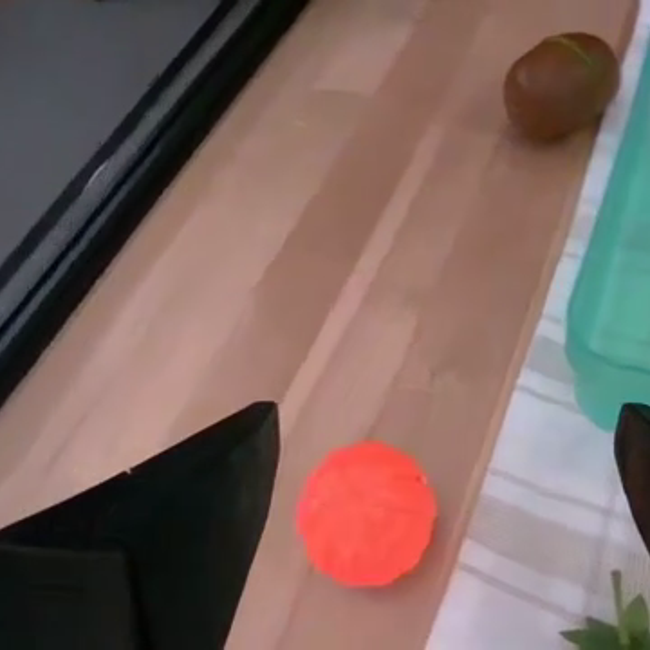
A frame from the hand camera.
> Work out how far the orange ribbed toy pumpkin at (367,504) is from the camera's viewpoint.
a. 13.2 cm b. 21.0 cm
b
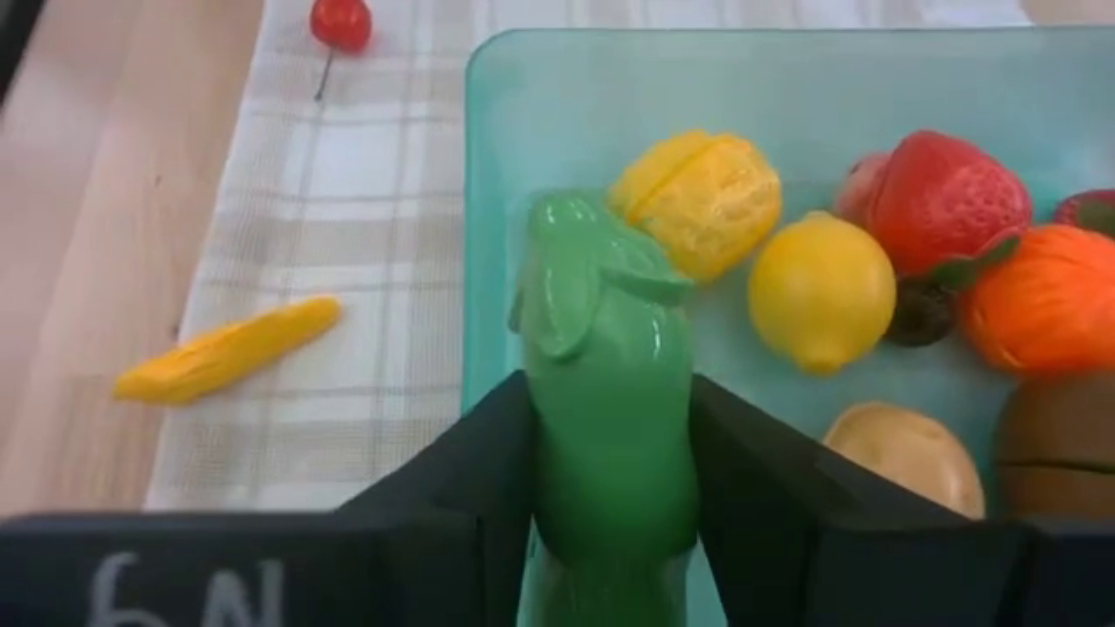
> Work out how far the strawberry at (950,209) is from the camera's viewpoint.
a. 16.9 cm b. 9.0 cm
a
